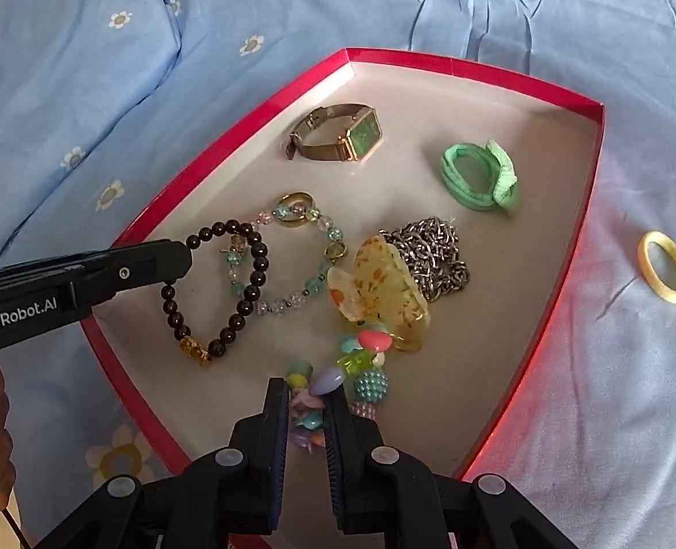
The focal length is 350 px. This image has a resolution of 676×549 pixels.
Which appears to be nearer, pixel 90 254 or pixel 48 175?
pixel 90 254

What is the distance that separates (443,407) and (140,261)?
0.455ft

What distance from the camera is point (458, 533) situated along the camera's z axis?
2.46 inches

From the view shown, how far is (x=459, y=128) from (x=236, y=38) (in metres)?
0.464

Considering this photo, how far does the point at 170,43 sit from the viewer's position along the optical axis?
1.735 ft

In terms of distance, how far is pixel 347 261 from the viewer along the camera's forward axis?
0.166m

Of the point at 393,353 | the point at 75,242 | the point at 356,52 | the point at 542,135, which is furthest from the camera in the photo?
the point at 75,242

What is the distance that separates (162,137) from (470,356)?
1.341ft

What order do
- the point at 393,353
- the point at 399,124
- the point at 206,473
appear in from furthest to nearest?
the point at 399,124
the point at 393,353
the point at 206,473

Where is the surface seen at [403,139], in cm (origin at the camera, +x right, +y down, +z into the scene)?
(4.3, -8.5, 21.0)

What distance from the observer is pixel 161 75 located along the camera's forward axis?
21.14 inches

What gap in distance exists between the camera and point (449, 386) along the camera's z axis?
0.122 metres

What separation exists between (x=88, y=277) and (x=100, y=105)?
1.889 ft

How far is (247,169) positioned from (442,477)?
0.217m

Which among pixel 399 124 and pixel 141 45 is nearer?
pixel 399 124

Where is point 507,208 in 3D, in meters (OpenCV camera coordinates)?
(0.082, -0.033, 0.155)

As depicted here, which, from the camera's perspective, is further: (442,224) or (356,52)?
(356,52)

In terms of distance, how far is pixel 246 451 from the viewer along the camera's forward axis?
0.260 ft

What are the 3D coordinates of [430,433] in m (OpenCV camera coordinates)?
(0.034, 0.055, 0.113)

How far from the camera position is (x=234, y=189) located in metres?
0.221

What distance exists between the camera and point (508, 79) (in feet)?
0.639

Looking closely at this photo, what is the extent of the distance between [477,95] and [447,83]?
0.080 ft

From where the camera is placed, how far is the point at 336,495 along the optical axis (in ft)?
0.235
